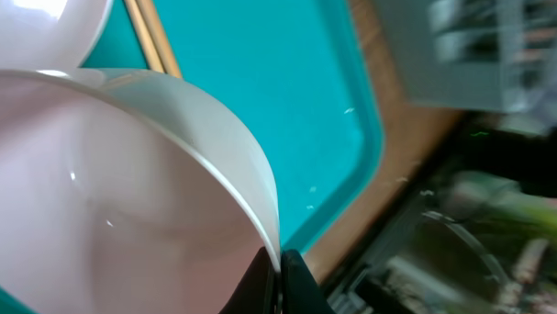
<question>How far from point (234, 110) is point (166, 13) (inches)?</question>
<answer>2.8</answer>
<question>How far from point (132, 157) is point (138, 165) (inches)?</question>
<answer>0.2</answer>
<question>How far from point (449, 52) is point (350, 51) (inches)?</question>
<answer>3.3</answer>
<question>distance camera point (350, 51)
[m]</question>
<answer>0.244</answer>
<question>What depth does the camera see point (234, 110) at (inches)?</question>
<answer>8.3</answer>
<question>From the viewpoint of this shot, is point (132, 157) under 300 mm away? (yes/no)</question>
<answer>Yes</answer>
